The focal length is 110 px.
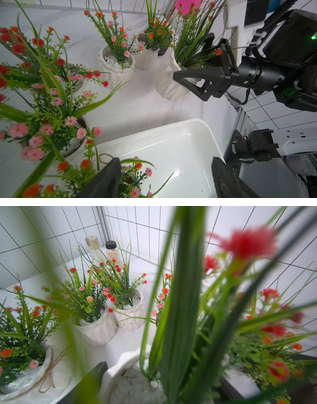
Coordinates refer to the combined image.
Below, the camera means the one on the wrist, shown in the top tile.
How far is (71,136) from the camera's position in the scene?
121 mm

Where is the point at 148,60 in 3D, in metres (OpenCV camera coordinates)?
(-0.050, -0.122, 0.369)

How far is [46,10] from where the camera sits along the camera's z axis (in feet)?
1.035

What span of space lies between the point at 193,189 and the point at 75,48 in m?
0.500

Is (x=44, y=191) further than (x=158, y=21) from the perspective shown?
No

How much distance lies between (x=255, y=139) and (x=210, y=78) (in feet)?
1.182

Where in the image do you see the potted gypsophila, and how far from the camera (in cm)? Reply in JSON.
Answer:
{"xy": [118, 77], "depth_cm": 27.8}

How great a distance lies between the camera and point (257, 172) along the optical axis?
48.3 cm

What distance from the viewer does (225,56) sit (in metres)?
0.190

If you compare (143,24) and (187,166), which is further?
(143,24)

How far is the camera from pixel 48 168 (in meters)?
0.128

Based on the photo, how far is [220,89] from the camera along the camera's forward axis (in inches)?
7.59

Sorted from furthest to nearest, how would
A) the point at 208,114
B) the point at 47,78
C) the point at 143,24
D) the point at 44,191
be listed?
the point at 143,24 > the point at 208,114 > the point at 47,78 > the point at 44,191

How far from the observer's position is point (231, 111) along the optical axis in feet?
1.947

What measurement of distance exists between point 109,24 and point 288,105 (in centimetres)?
39.0

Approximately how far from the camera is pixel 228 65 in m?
0.180

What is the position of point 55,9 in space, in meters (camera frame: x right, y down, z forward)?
(-0.322, -0.249, 0.330)

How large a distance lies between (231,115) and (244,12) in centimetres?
53.7
